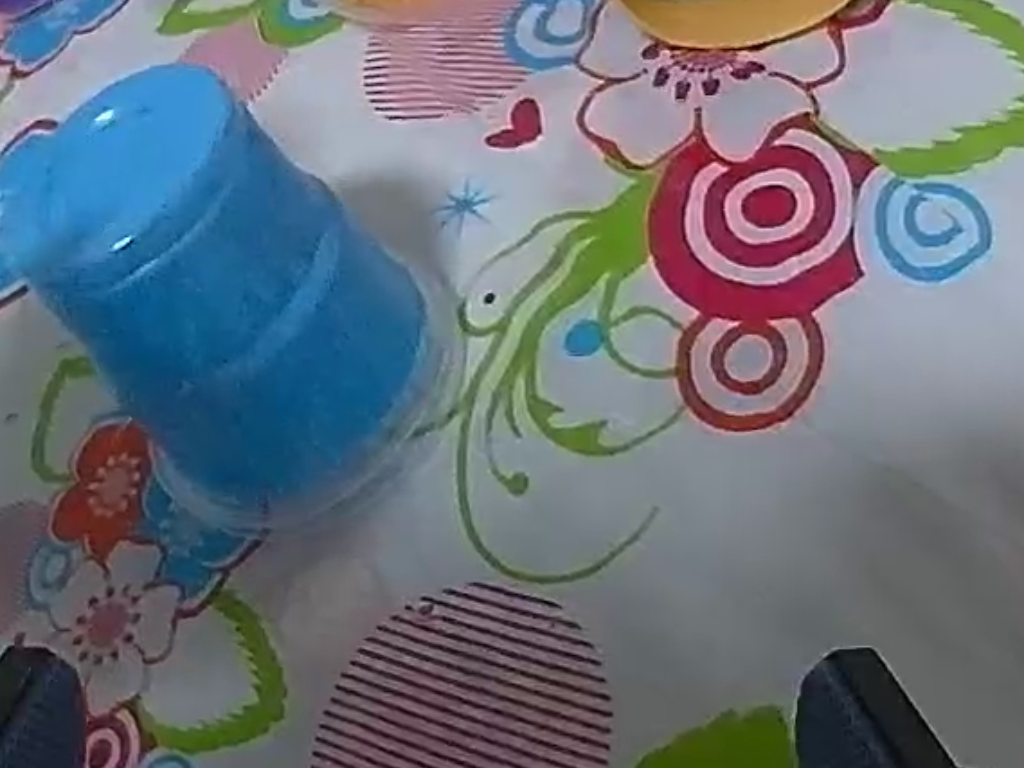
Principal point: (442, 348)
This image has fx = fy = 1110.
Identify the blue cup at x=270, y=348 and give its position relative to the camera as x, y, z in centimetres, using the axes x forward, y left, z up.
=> (20.4, 3.1, 0.5)
